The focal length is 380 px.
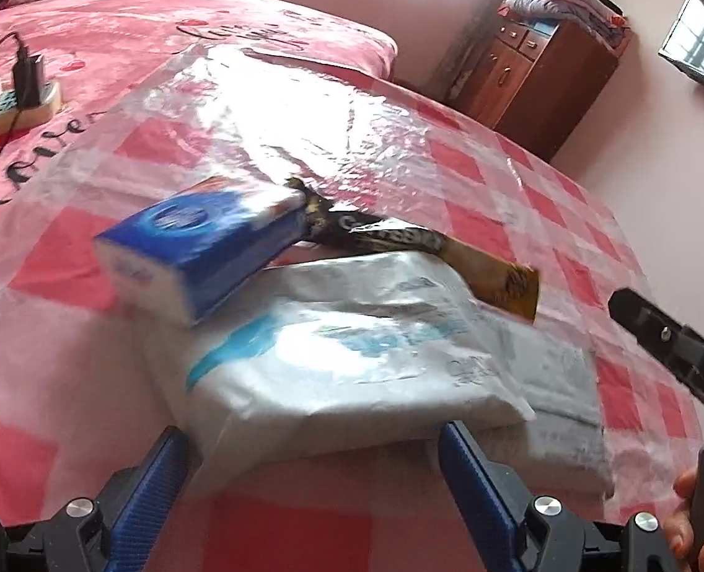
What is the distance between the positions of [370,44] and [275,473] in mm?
1214

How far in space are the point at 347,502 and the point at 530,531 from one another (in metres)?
0.073

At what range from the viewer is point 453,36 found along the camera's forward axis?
6.777 ft

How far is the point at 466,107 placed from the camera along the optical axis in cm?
193.1

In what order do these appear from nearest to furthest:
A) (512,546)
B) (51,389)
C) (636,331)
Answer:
1. (512,546)
2. (51,389)
3. (636,331)

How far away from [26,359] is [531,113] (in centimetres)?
172.1

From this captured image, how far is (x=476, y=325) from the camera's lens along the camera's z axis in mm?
158

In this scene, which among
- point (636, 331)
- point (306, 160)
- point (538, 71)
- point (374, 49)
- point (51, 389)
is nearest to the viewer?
point (51, 389)

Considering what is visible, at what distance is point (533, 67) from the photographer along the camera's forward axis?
122.5cm

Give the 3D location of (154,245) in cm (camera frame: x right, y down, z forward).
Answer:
(-6.6, -1.5, 11.5)

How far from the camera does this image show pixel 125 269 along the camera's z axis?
0.117 metres

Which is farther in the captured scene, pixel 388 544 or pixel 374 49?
pixel 374 49

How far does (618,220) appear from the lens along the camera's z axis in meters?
0.993

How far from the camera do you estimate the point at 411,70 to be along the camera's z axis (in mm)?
2293

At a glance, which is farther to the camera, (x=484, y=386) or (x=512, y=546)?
(x=484, y=386)

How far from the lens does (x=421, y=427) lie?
0.116 meters

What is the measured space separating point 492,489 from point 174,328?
11.0 cm

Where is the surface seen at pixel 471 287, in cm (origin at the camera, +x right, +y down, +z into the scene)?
(6.1, 0.0, 18.9)

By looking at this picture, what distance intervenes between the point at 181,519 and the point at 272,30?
3.449 ft

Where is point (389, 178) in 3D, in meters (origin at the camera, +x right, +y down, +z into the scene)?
(0.028, -0.078, 0.270)

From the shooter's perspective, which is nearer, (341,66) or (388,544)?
(388,544)

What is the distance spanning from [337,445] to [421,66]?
269.9cm

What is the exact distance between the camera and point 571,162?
1.329 meters
